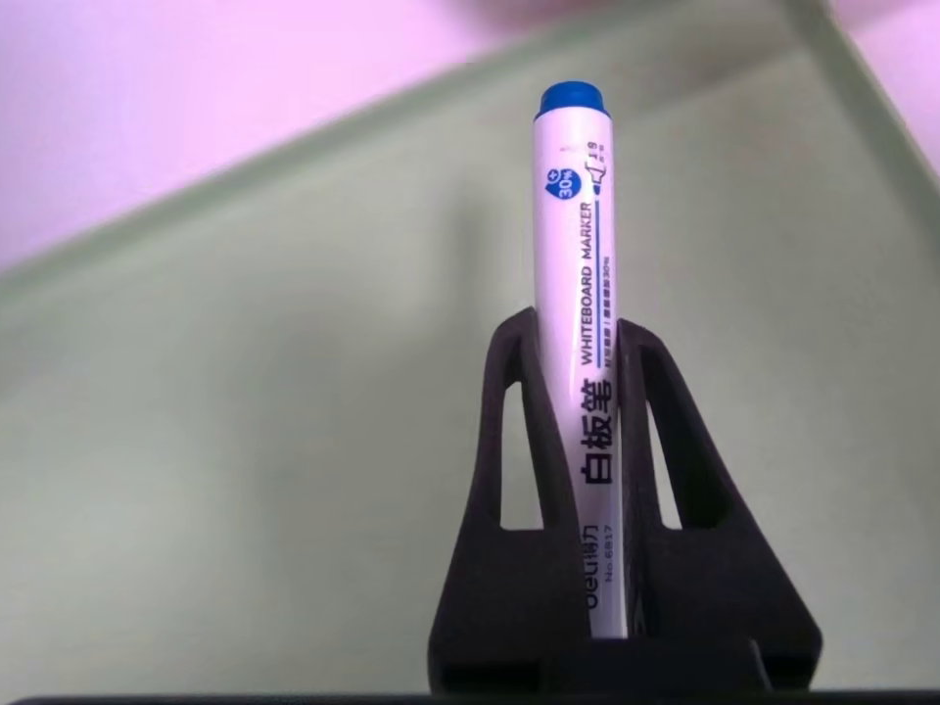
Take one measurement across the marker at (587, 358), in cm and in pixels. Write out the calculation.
Real size: about 1.6 cm
Opposite edges: (541, 360), (614, 358)
Size in the image = sqrt((614 - 541)^2 + (360 - 358)^2) = 73 px
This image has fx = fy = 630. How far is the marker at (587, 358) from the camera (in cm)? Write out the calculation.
Distance from the camera = focal length * real size / size in the image = 630 * 1.6 / 73 = 13.8 cm
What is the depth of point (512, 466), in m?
0.204
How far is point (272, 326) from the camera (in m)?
0.222
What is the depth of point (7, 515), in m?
0.219
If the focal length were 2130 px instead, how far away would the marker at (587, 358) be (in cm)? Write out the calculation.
Distance from the camera = focal length * real size / size in the image = 2130 * 1.6 / 73 = 46.7 cm
